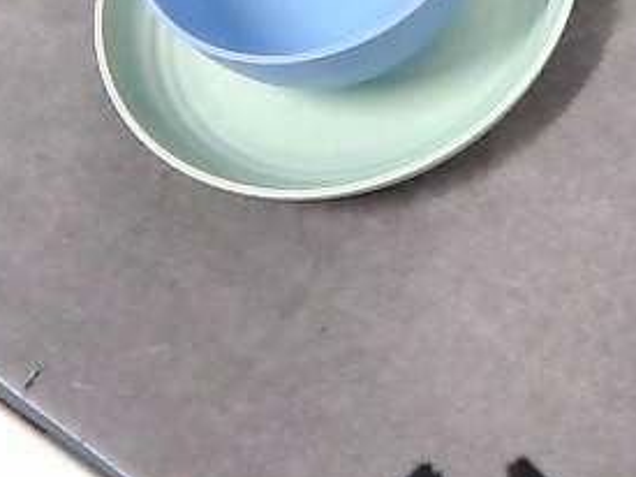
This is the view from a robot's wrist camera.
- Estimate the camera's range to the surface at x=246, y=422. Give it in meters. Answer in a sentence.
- Along the camera's viewing axis, the surface at x=246, y=422 is 0.382 m out.
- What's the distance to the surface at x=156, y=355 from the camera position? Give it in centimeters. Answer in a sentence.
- Seen from the camera, the surface at x=156, y=355 lies at a depth of 40.4 cm.
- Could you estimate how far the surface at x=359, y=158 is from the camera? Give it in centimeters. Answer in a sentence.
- The surface at x=359, y=158 has a depth from the camera of 40.0 cm.
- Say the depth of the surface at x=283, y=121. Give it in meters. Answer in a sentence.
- The distance from the camera to the surface at x=283, y=121 is 0.423 m.
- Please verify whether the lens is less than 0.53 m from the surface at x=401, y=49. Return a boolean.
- true
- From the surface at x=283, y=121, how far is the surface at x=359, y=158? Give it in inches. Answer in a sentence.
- The vector from the surface at x=283, y=121 to the surface at x=359, y=158 has a length of 1.6 in.
